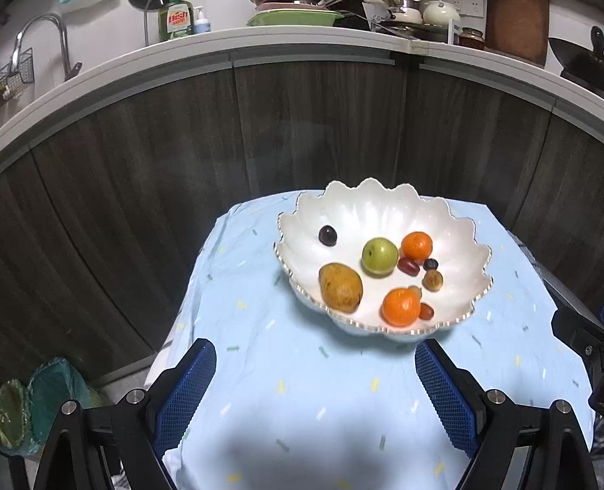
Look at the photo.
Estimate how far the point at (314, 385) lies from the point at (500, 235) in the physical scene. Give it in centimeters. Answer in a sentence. In the real scene, the point at (500, 235) and the point at (314, 385) are separated by 42.4 centimetres, point to point.
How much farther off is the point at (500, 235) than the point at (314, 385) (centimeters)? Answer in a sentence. Depth-wise, the point at (500, 235) exceeds the point at (314, 385) by 15.7 centimetres.
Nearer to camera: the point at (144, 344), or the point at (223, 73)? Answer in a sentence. Of the point at (144, 344) and the point at (223, 73), the shallower in depth is the point at (223, 73).
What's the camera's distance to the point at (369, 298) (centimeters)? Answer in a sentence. The z-distance from the camera to the point at (369, 298) is 32.0 centimetres.
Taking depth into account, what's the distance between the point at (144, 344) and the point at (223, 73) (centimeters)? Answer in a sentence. The distance of the point at (144, 344) from the point at (223, 73) is about 68.6 centimetres.
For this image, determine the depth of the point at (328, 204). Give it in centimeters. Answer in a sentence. The point at (328, 204) sits 41.0 centimetres from the camera.
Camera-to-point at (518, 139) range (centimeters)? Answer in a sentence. By my estimate, the point at (518, 139) is 37.5 centimetres from the camera.
